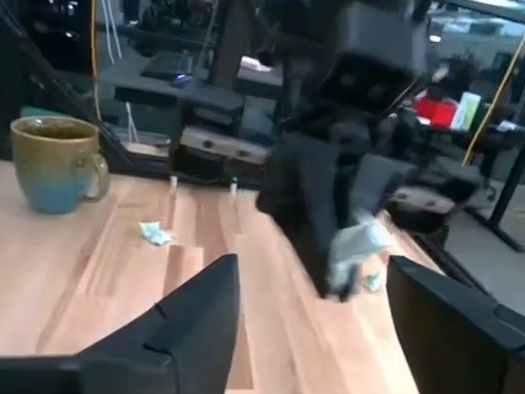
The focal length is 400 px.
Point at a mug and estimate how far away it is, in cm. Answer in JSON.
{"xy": [59, 161], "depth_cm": 48.9}
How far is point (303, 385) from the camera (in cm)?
35.6
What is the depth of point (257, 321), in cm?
42.1
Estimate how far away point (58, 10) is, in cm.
312.9
